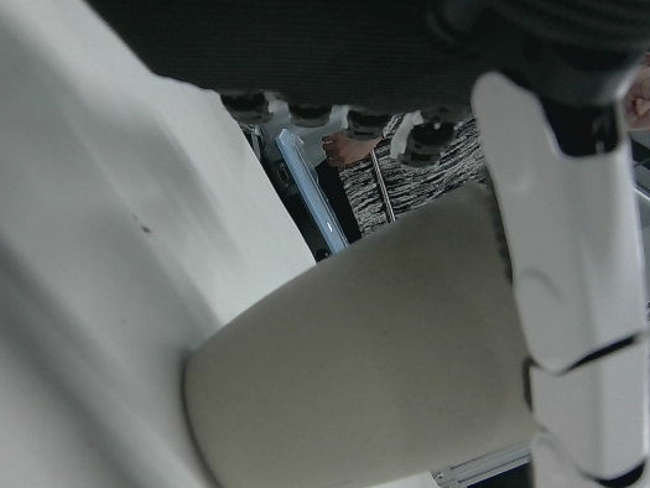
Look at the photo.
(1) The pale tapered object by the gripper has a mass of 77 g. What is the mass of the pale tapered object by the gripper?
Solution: 77 g
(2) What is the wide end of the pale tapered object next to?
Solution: The robot's white finger
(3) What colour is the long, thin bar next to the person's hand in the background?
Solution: The bar is light blue.
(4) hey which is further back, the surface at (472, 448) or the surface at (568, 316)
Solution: The surface at (472, 448)
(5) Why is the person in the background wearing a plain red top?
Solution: The patterned clothing in the background is black and white, not plain red.
